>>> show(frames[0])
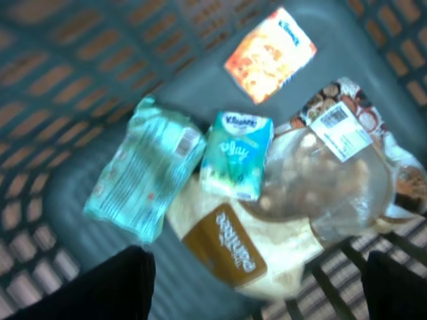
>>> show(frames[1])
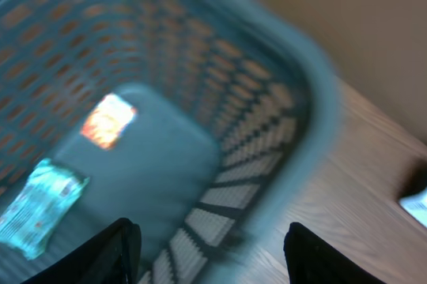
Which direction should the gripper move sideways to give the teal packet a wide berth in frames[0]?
right
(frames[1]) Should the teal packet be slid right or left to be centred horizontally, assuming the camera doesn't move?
right
